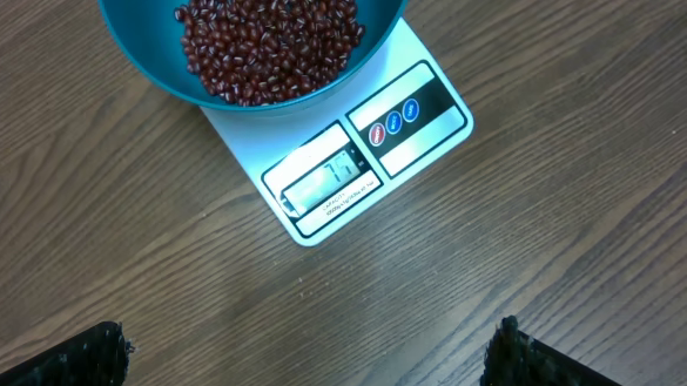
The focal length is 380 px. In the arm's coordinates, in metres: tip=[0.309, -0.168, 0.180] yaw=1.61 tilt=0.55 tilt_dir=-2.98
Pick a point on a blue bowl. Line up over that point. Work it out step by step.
Blue bowl: at (145, 27)
Where the gripper would land: (329, 277)
Error right in the image ≈ -0.110 m
Error up in the image ≈ 0.151 m
Image right, in the arm's axes = (cos(yaw), sin(yaw)) = (cos(1.61), sin(1.61)) = (-0.039, 0.999)
Image up, in the arm's axes = (-sin(yaw), cos(yaw)) = (-0.999, -0.039)
Move = error right × image right + error up × image up = -0.110 × (-0.039, 0.999) + 0.151 × (-0.999, -0.039) = (-0.147, -0.116) m
Target = tip + move = (0.309, -0.168) + (-0.147, -0.116) = (0.162, -0.284) m
Length of the move = √((-0.147)² + (-0.116)²) = 0.187 m
Lined up before the move (within 0.02 m)? 0.187 ≥ 0.02, so no
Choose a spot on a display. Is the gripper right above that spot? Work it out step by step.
Display: at (338, 171)
Where the gripper would land: (329, 277)
Error right in the image ≈ 0.006 m
Error up in the image ≈ 0.075 m
Image right, in the arm's axes = (cos(yaw), sin(yaw)) = (cos(1.61), sin(1.61)) = (-0.039, 0.999)
Image up, in the arm's axes = (-sin(yaw), cos(yaw)) = (-0.999, -0.039)
Move = error right × image right + error up × image up = 0.006 × (-0.039, 0.999) + 0.075 × (-0.999, -0.039) = (-0.075, 0.003) m
Target = tip + move = (0.309, -0.168) + (-0.075, 0.003) = (0.234, -0.165) m
Length of the move = √((-0.075)² + 0.003²) = 0.075 m
Lined up (within 0.02 m)? 0.075 ≥ 0.02, so no
